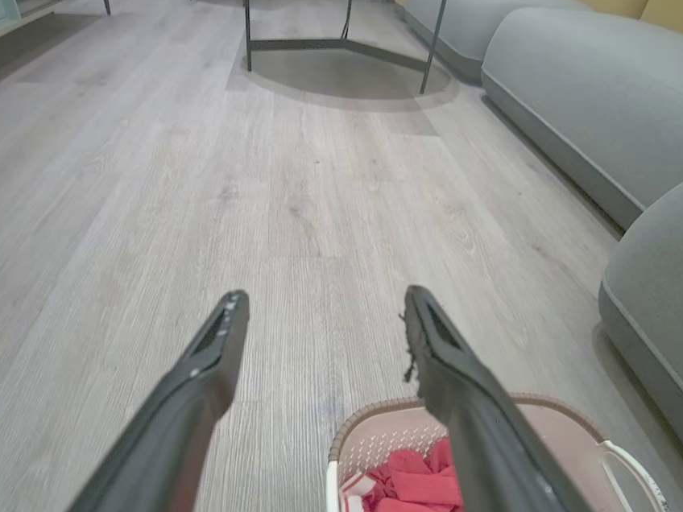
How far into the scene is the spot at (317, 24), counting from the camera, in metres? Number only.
2.404
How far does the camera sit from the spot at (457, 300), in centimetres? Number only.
75.0
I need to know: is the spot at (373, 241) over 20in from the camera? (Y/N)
Y
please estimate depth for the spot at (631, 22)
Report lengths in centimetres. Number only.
123.4
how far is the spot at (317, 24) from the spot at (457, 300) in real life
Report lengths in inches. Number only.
90.1
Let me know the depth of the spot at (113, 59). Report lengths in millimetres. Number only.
1583
